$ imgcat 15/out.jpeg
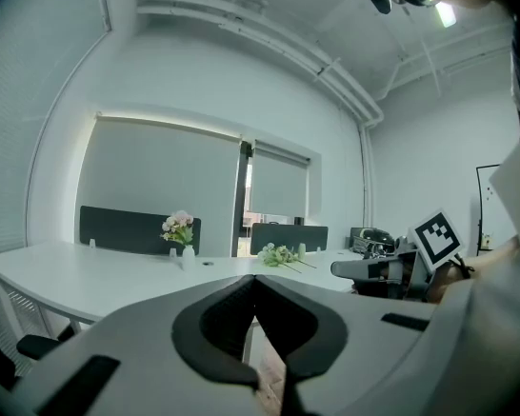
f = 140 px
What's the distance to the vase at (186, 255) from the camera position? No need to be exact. roughly 618 millimeters
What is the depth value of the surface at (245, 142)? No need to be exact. roughly 1267 millimeters
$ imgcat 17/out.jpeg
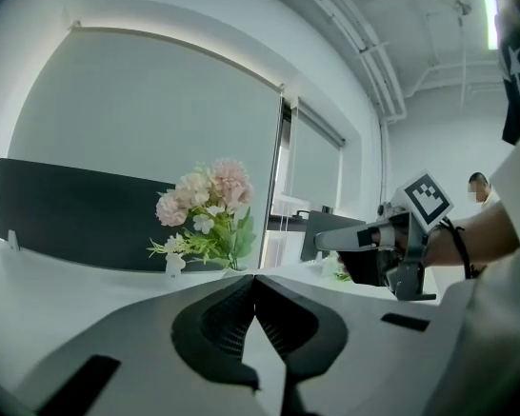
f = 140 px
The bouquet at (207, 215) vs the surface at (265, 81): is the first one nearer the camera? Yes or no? yes
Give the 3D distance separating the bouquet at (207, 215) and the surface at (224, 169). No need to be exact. roughly 64 millimeters
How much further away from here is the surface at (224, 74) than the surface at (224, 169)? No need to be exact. roughly 333 millimeters
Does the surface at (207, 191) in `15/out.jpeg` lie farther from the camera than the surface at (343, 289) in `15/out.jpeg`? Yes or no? yes
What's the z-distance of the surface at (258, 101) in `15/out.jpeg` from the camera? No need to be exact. roughly 1096 millimeters
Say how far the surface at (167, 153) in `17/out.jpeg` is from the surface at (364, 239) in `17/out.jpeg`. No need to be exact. roughly 584 millimeters
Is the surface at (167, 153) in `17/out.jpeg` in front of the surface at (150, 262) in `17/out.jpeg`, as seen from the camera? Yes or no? no
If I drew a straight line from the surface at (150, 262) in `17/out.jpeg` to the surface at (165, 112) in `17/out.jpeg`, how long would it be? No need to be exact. roughly 512 millimeters
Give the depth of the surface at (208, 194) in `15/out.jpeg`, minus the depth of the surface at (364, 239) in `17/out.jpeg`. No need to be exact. 881 millimeters
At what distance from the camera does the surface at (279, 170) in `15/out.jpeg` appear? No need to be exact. roughly 1376 millimeters
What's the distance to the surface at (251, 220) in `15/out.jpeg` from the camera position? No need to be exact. roughly 1305 millimeters
